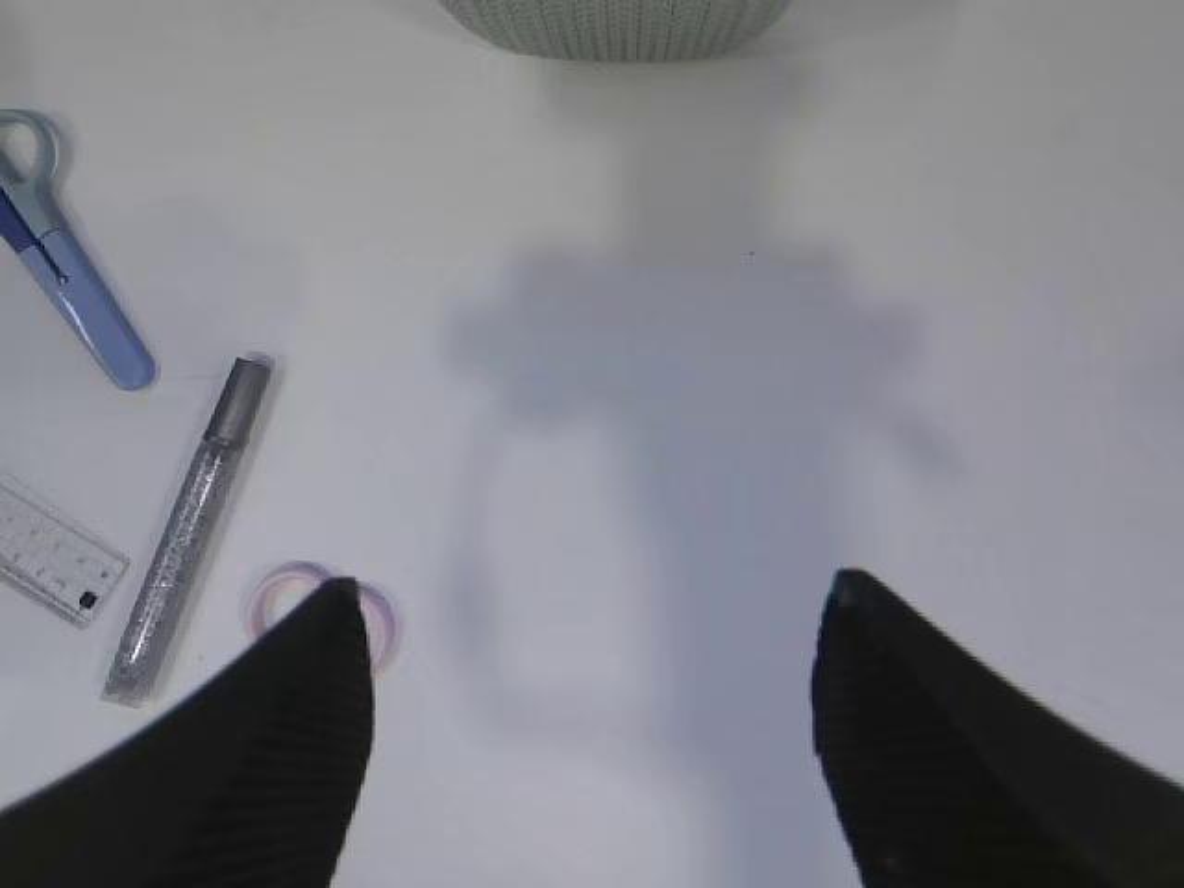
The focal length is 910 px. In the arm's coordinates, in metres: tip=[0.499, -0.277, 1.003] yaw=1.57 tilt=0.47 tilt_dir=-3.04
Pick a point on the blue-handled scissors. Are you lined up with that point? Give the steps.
Blue-handled scissors: at (34, 230)
Spot straight below the gripper: (607, 500)
Error right in the picture ≈ -0.216 m
Error up in the picture ≈ 0.103 m
Picture right, in the arm's axes = (cos(yaw), sin(yaw)) = (cos(1.57), sin(1.57)) = (0.001, 1.000)
Picture up, in the arm's axes = (-sin(yaw), cos(yaw)) = (-1.000, 0.001)
Move = error right · picture right + error up · picture up = -0.216 · (0.001, 1.000) + 0.103 · (-1.000, 0.001) = (-0.103, -0.216) m
Target = tip + move = (0.499, -0.277) + (-0.103, -0.216) = (0.396, -0.493) m
Length of the move = √((-0.103)² + (-0.216)²) = 0.239 m
Lined up (within 0.02 m)? 0.239 ≥ 0.02, so no
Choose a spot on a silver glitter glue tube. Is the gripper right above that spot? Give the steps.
Silver glitter glue tube: at (198, 504)
Spot straight below the gripper: (607, 500)
Error right in the picture ≈ -0.147 m
Error up in the picture ≈ 0.000 m
Picture right, in the arm's axes = (cos(yaw), sin(yaw)) = (cos(1.57), sin(1.57)) = (0.001, 1.000)
Picture up, in the arm's axes = (-sin(yaw), cos(yaw)) = (-1.000, 0.001)
Move = error right · picture right + error up · picture up = -0.147 · (0.001, 1.000) + 0.000 · (-1.000, 0.001) = (0.000, -0.147) m
Target = tip + move = (0.499, -0.277) + (0.000, -0.147) = (0.499, -0.424) m
Length of the move = √(0.000² + (-0.147)²) = 0.147 m
Lined up (within 0.02 m)? 0.147 ≥ 0.02, so no
